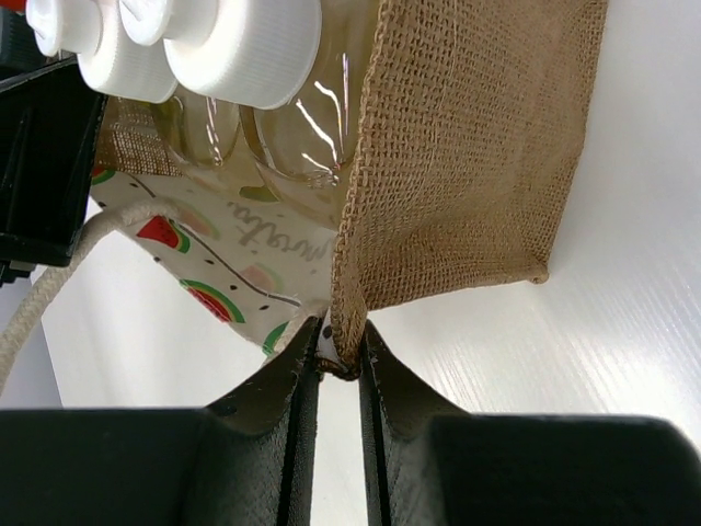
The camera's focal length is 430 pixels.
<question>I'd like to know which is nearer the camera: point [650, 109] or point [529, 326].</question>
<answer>Point [650, 109]</answer>
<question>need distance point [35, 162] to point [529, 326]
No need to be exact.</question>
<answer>239 mm</answer>
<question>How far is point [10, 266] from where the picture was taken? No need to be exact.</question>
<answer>178 mm</answer>
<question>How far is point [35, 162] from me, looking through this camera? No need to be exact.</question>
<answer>169 mm</answer>
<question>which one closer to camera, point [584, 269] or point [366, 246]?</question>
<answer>Point [366, 246]</answer>
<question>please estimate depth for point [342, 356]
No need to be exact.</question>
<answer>118 mm</answer>
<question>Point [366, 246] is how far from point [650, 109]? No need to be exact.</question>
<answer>154 mm</answer>
